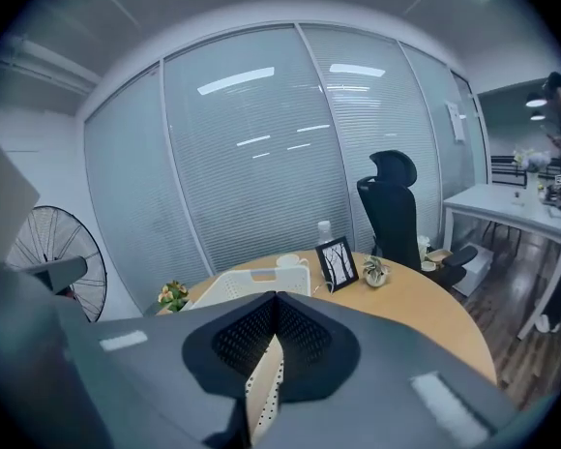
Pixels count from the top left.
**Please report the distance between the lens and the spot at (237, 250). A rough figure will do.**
roughly 0.95 m

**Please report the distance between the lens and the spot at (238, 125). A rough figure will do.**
roughly 0.76 m

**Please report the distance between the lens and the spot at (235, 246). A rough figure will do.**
roughly 0.94 m

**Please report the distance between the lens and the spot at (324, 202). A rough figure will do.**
roughly 0.91 m

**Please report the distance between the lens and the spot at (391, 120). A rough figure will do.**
roughly 0.78 m

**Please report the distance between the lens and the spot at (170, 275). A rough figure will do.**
roughly 0.96 m

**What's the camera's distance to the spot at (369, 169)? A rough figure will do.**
roughly 0.87 m

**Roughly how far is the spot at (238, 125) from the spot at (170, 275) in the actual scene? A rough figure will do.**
roughly 1.18 m

